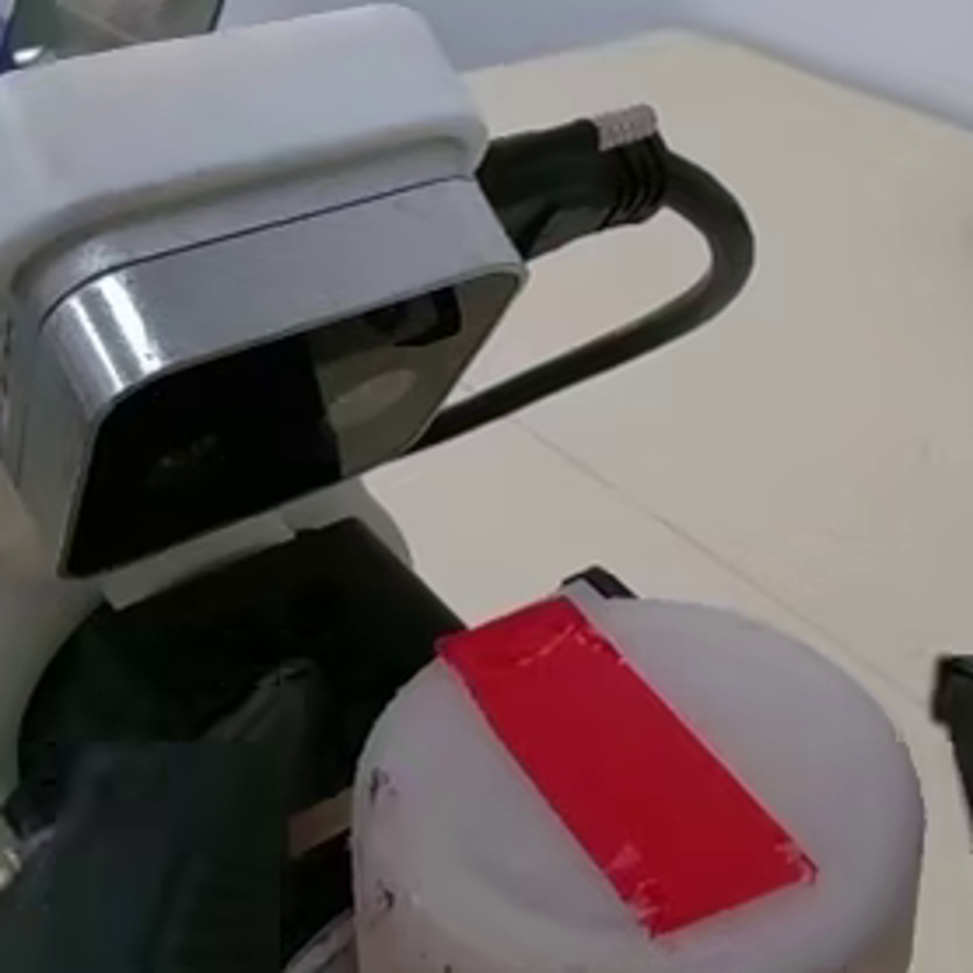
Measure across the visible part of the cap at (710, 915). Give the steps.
Physical size ≈ 3.6 cm
Endpoints: (358, 915), (911, 915)
Size in pixels = 911 − 358 = 553 px
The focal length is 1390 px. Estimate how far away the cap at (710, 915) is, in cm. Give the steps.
Distance from the camera = focal length × physical size ÷ size in pixels = 1390 × 3.6 ÷ 553 = 9.0 cm
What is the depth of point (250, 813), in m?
0.084
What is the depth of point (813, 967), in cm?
8.3
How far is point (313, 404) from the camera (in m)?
0.120
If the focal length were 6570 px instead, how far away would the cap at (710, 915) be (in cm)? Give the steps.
Distance from the camera = focal length × physical size ÷ size in pixels = 6570 × 3.6 ÷ 553 = 42.8 cm
